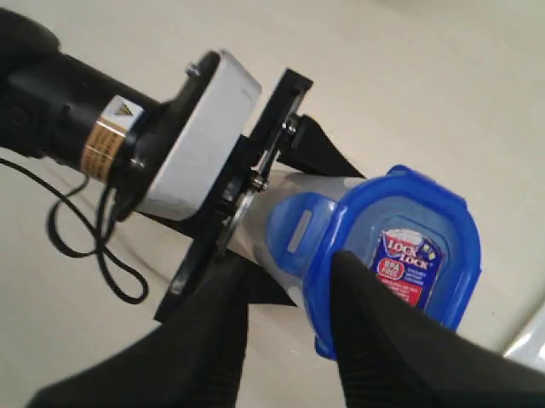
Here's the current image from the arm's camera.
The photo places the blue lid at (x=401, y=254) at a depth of 16.2 centimetres.
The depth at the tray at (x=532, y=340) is 29.8 centimetres.
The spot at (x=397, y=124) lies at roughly 35.0 centimetres from the camera.
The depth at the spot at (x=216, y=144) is 16.8 centimetres.
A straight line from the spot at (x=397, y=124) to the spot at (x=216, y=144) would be 22.5 centimetres long.
